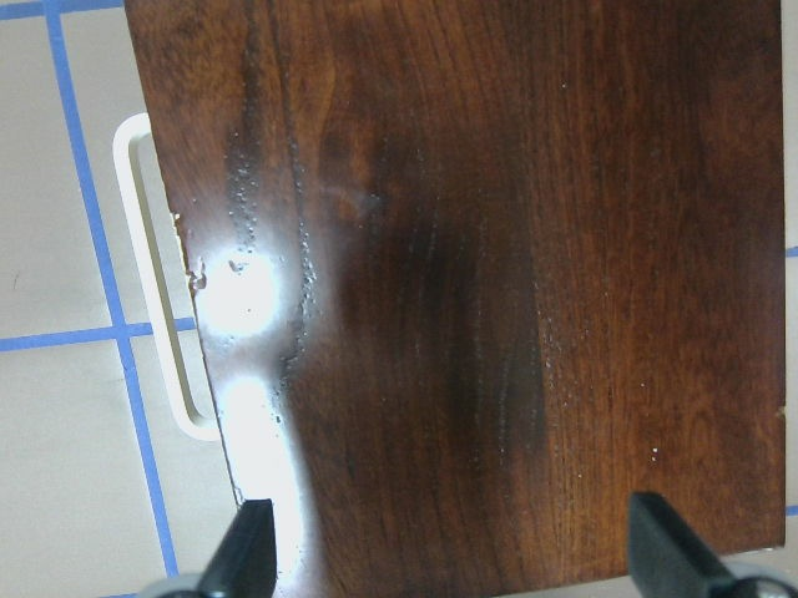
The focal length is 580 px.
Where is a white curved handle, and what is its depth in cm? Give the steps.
Location: (178, 404)
Opposite edges: (126, 120), (197, 437)
Size in the image = √((197 - 126)² + (437 - 120)²) = 325 px
Physical size ≈ 16.3 cm
Depth = focal length · physical size / size in the image = 580 · 16.3 / 325 = 29.1 cm
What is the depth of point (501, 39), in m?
0.230
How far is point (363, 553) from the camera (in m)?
0.273
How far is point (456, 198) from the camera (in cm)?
24.2
